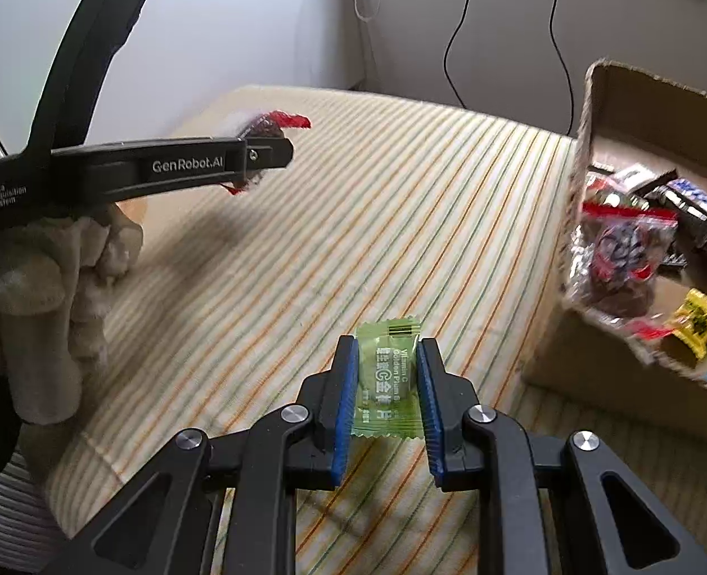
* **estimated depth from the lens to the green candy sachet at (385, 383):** 11.7 cm
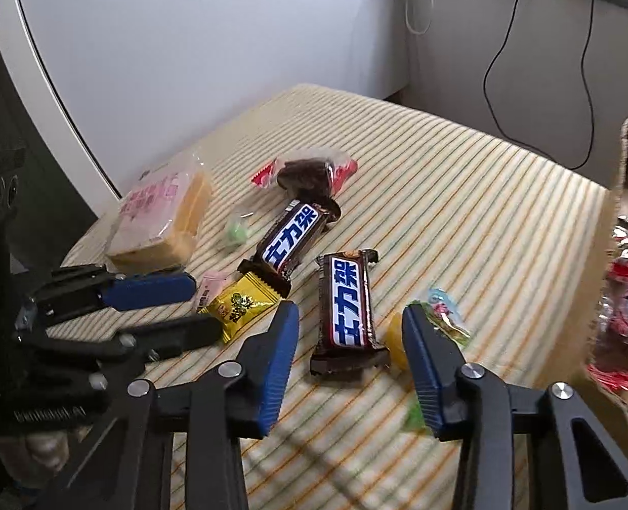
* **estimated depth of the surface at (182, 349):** 13.0 cm
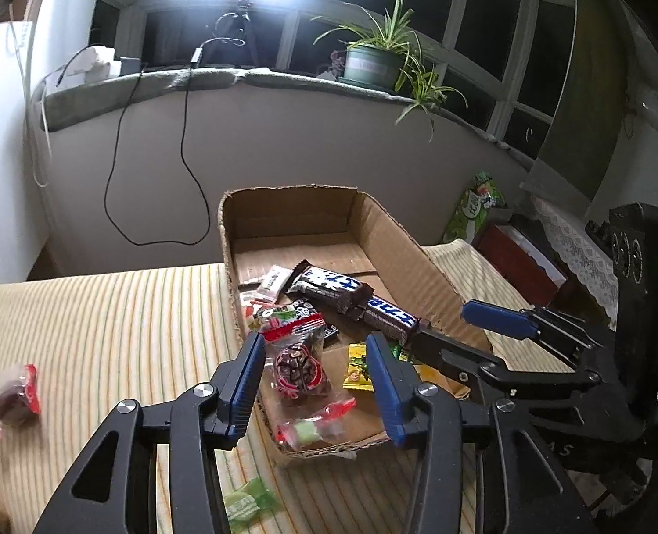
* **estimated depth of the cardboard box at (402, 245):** 27.1 cm
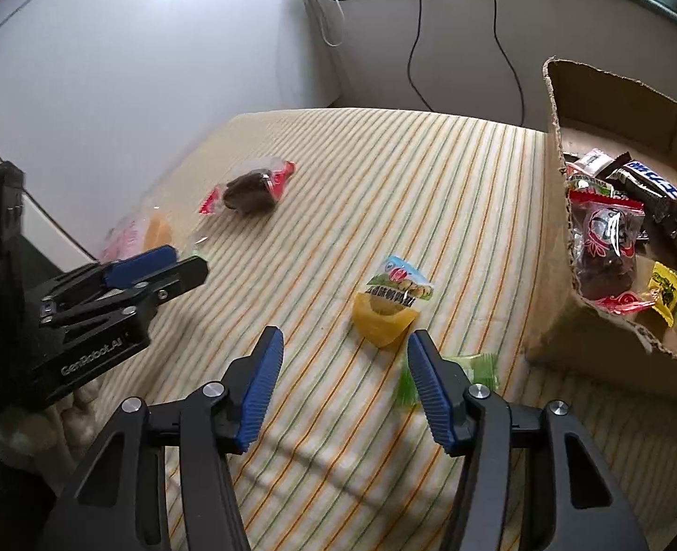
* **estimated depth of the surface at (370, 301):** 13.8 cm
